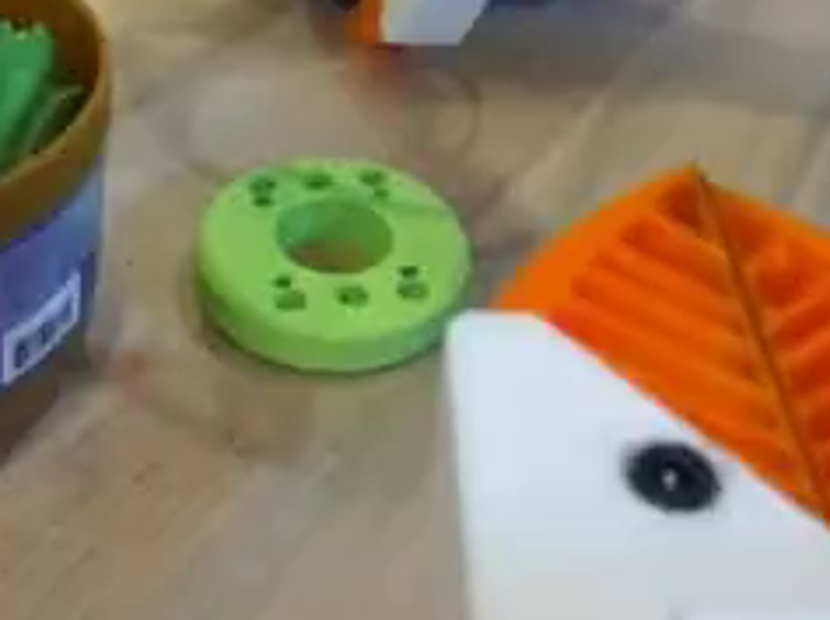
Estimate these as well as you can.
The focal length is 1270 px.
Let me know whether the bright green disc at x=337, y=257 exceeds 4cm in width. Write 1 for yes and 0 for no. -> 1
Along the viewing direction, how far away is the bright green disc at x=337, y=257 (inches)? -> That's 16.8in.
